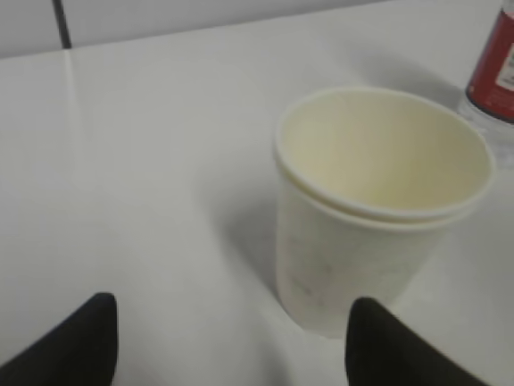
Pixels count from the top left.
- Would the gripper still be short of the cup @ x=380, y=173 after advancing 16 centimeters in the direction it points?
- No.
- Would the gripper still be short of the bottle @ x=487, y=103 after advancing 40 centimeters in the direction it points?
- No.
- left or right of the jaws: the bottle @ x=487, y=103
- Right.
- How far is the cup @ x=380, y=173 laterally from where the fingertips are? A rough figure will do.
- 0.06 meters to the right.
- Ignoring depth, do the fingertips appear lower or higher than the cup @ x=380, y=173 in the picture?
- Lower.
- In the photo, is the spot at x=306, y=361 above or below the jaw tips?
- Below.
